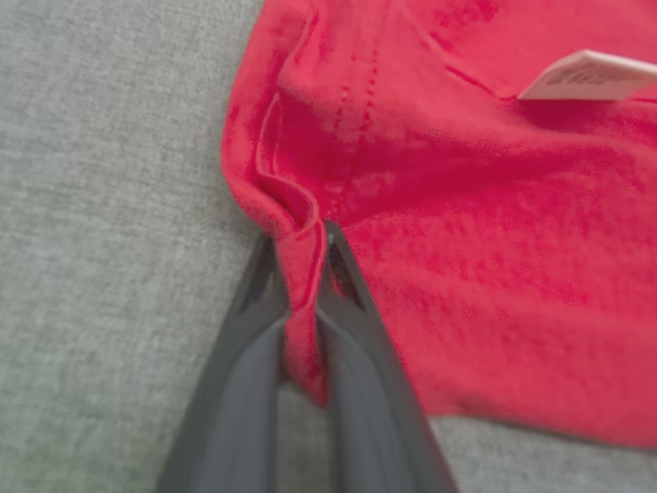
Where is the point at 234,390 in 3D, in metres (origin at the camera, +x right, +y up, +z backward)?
(-0.012, -0.019, -0.067)

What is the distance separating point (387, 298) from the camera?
9.2cm

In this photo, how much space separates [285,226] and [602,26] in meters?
0.134

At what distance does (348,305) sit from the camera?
81mm

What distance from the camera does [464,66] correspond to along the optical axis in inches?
5.07

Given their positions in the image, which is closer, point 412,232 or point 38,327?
point 38,327

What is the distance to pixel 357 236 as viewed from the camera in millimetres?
101

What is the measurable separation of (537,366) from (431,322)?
20 millimetres

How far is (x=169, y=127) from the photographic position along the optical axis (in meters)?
0.104

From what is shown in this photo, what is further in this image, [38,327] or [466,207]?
[466,207]

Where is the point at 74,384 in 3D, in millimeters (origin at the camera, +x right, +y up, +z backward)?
(-39, -21, -77)

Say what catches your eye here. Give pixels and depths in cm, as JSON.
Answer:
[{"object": "red hem", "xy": [301, 277], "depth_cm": 8.6}]

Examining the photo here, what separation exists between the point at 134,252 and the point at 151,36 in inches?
2.40

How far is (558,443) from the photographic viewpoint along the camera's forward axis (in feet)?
0.308

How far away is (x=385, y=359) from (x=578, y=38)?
0.132m

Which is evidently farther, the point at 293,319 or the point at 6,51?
the point at 6,51

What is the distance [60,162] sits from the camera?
9.4cm

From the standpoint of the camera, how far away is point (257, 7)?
0.134 meters
